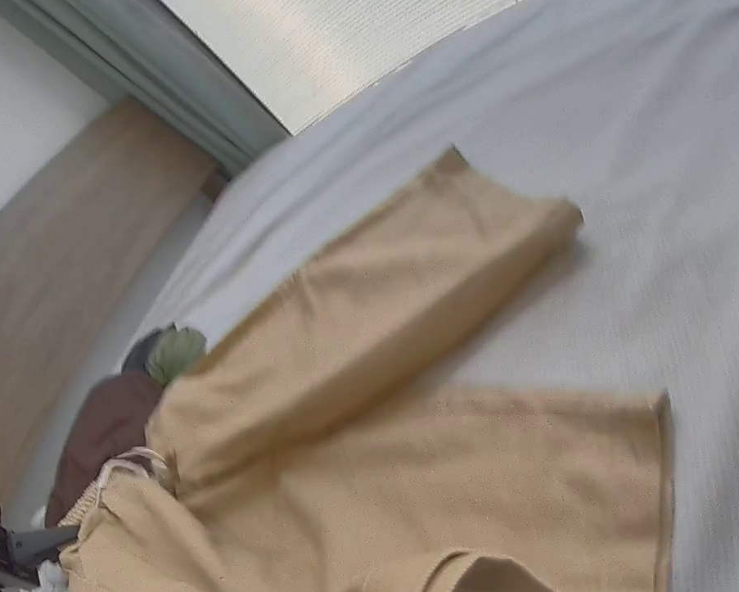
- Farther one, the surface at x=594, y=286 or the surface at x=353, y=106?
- The surface at x=353, y=106.
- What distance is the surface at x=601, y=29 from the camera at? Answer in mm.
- 464 mm.
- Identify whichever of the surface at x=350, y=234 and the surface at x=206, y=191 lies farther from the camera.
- The surface at x=206, y=191.
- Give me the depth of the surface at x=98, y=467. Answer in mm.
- 473 mm.
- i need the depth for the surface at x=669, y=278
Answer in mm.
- 188 mm.
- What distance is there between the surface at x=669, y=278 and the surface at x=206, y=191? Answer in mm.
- 1468 mm.
